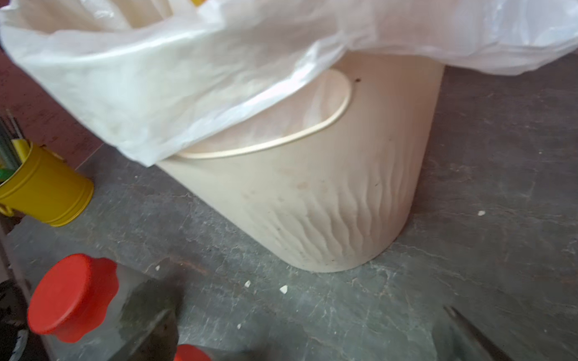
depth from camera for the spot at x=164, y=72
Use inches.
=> 3.7 inches.
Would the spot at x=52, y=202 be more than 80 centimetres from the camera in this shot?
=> No.
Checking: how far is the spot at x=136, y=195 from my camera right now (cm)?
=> 50.1 centimetres.
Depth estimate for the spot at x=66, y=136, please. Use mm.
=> 627 millimetres.
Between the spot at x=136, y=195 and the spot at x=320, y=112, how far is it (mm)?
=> 473 millimetres.
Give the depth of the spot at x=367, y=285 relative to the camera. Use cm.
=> 31.3 centimetres.
